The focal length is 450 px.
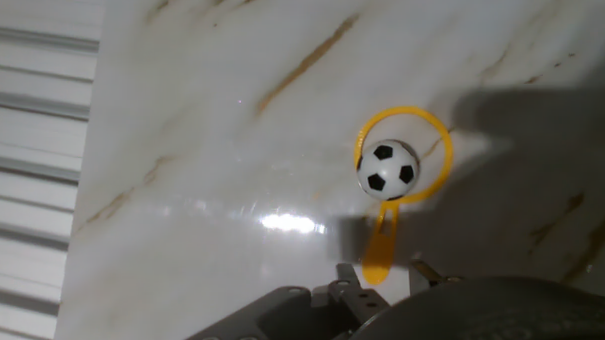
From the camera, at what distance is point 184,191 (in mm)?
302

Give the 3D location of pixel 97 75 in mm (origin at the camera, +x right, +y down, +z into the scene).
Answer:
(-141, -65, 313)

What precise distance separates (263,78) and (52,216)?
175 mm

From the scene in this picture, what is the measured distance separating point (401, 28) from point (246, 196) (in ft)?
0.479

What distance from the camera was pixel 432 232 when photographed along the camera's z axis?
11.00 inches

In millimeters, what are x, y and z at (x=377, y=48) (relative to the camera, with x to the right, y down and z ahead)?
(48, -77, 287)

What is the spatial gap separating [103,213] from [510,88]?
276 millimetres

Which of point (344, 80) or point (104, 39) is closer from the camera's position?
point (344, 80)

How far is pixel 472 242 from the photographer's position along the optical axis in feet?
0.905

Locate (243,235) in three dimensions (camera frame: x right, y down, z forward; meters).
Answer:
(-0.039, 0.043, 0.296)

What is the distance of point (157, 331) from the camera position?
301 mm

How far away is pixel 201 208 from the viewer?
30.0cm

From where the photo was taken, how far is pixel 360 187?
0.938ft

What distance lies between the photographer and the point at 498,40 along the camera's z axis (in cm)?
27.8

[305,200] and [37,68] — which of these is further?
[37,68]

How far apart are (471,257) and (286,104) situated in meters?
0.150

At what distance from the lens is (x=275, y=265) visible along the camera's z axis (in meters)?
0.292

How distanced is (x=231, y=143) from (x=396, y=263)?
0.131 metres

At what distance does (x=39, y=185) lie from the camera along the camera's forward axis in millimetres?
317

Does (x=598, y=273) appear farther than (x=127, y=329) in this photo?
No

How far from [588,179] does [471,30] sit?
0.113 m
